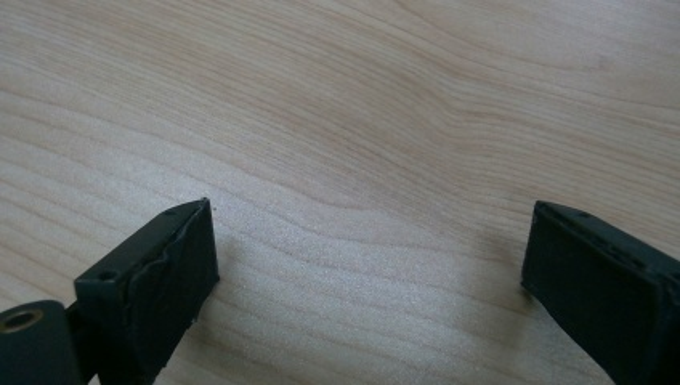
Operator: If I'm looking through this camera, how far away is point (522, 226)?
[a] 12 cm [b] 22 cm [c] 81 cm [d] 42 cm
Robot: [a] 12 cm
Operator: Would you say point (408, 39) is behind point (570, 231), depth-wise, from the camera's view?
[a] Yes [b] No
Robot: [a] Yes
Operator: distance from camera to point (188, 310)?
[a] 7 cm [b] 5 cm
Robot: [a] 7 cm
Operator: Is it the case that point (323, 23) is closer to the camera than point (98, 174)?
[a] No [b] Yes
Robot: [a] No
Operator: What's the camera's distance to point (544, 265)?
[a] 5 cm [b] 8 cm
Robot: [b] 8 cm
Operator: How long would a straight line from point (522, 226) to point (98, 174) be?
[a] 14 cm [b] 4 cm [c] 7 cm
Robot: [a] 14 cm
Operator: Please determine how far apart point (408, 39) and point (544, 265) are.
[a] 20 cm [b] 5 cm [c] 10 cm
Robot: [c] 10 cm
